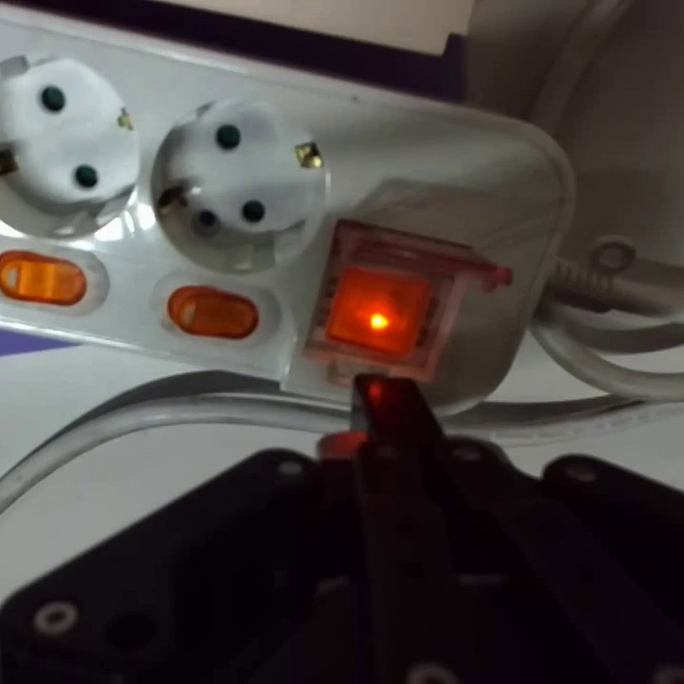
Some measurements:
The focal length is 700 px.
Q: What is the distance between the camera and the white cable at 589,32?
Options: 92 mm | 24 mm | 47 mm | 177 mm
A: 177 mm
